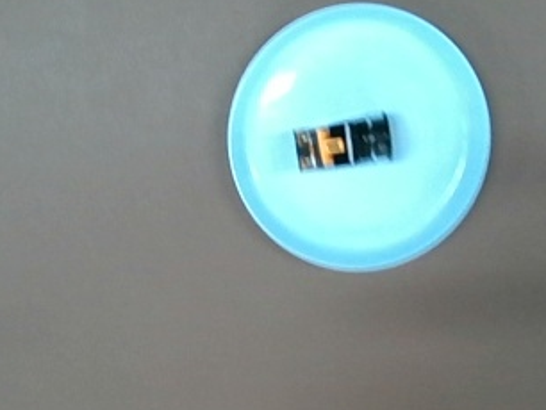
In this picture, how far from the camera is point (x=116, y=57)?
528 mm.
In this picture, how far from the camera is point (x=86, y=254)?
552 mm.
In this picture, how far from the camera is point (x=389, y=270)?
528 mm.
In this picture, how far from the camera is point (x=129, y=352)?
560 mm.
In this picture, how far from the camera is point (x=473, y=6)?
496 mm.
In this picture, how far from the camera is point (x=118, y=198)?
543 mm.
